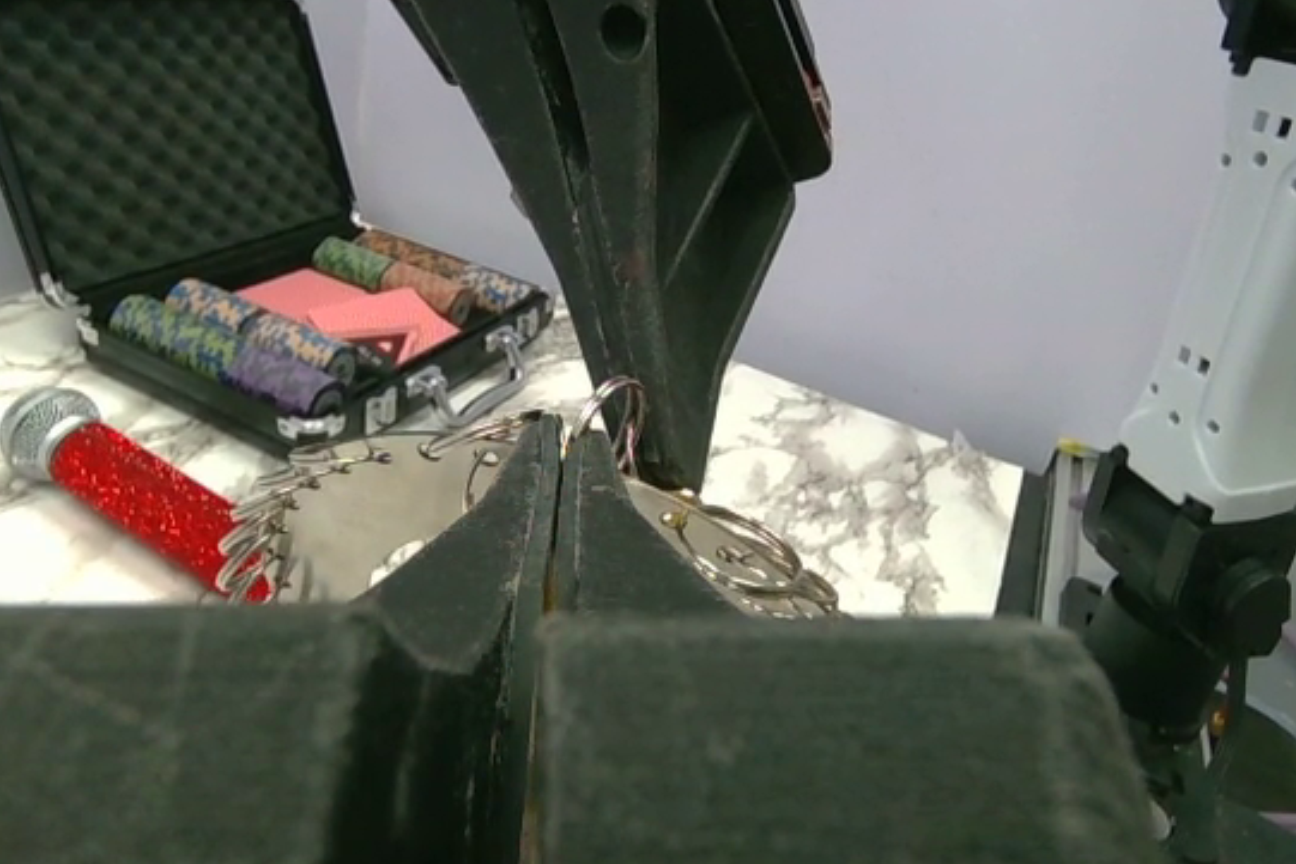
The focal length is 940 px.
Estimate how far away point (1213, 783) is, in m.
0.451
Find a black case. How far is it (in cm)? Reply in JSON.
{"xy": [156, 120], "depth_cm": 69.3}
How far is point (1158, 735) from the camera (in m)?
0.463
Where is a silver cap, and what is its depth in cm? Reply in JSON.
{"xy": [44, 417], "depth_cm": 49.1}
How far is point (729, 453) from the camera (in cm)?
67.8
